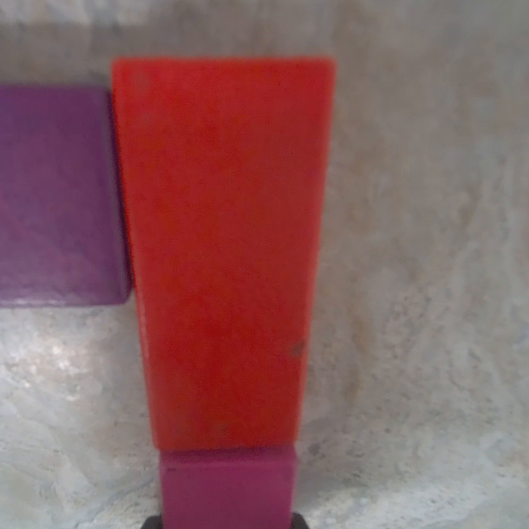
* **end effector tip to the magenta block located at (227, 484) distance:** 2.8 centimetres
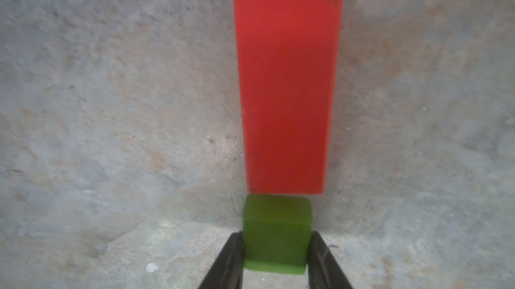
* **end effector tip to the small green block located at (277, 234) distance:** 1.2 centimetres
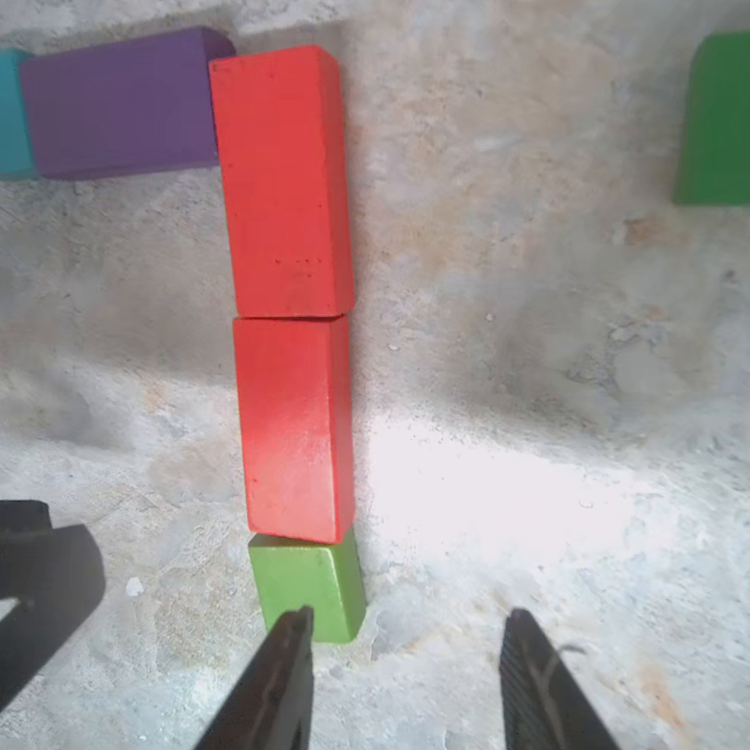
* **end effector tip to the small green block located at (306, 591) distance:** 6.9 centimetres
